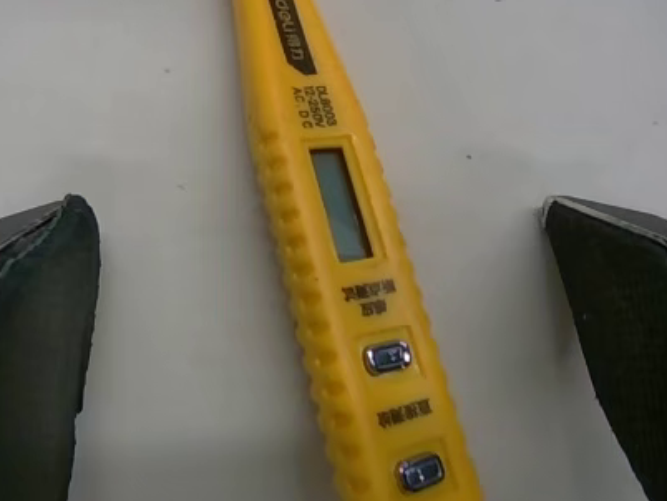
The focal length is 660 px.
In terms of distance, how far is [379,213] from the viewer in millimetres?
89

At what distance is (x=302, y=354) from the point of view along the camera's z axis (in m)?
0.094

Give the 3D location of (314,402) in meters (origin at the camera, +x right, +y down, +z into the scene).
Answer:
(-0.003, 0.021, 0.093)

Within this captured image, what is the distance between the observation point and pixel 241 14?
9.5cm

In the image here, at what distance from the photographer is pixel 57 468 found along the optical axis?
0.238 feet

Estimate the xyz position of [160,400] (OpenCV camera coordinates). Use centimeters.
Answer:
(-2.4, 2.0, 9.0)

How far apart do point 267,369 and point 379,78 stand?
5.0cm

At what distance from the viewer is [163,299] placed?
93mm

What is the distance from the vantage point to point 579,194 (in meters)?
0.109

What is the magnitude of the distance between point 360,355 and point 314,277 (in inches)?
0.45

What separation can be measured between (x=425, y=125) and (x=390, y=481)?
0.055 metres

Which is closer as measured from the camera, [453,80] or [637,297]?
[637,297]

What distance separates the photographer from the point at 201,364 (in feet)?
0.300

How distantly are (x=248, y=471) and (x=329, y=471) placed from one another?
0.011 metres

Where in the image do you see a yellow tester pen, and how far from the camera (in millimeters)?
[326, 193], 88 millimeters

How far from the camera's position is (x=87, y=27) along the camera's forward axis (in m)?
0.099
